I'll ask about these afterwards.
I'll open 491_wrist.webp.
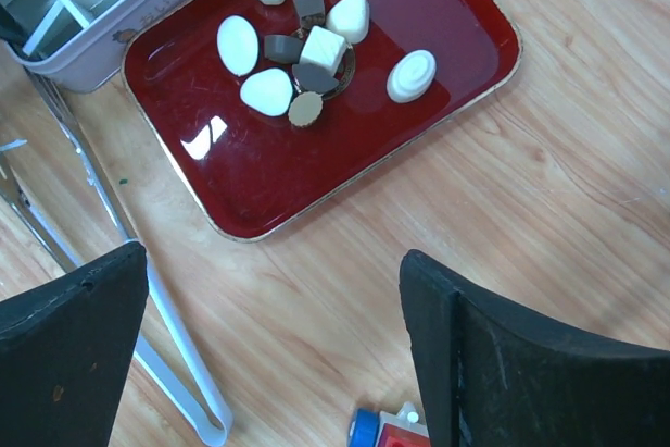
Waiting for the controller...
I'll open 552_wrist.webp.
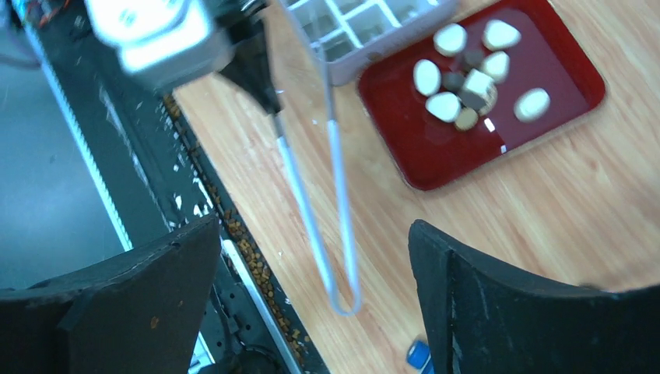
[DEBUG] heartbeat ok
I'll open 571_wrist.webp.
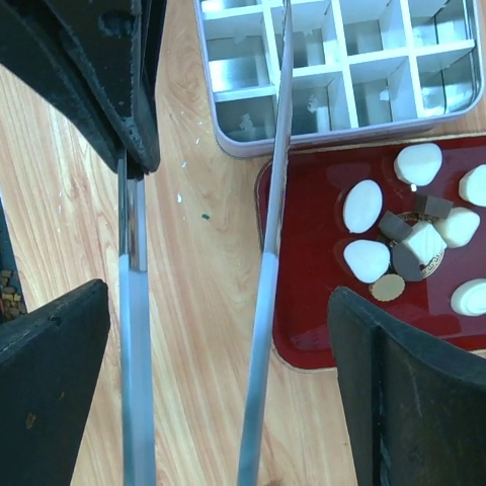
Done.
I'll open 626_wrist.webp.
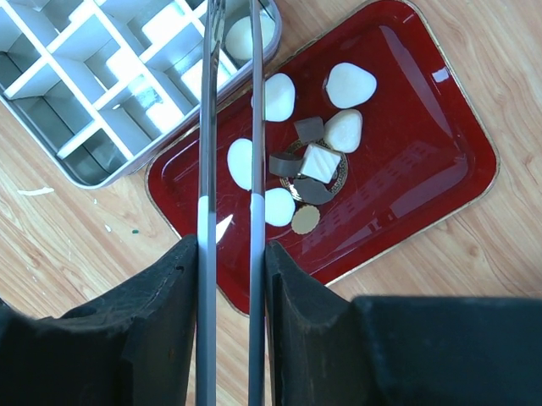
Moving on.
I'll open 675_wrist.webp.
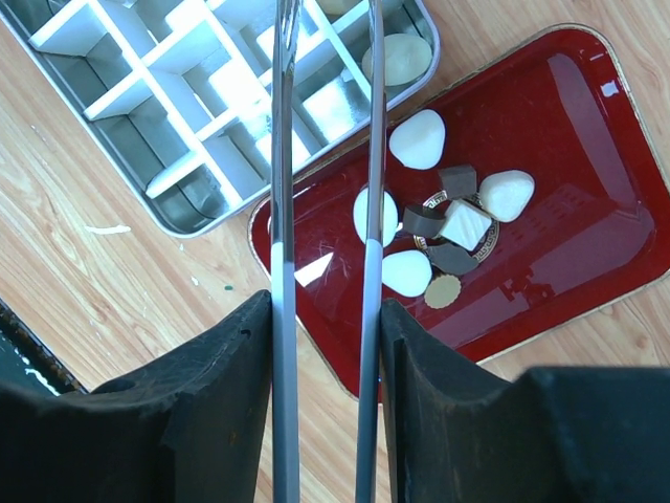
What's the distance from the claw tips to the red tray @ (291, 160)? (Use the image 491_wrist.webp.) ~18.3 centimeters
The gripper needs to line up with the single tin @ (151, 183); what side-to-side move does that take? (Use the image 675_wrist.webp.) left: 10.6 centimeters
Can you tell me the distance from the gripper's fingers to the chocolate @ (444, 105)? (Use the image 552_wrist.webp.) ~28.2 centimeters
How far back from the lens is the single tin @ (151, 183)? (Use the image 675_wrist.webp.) ~25.8 centimeters
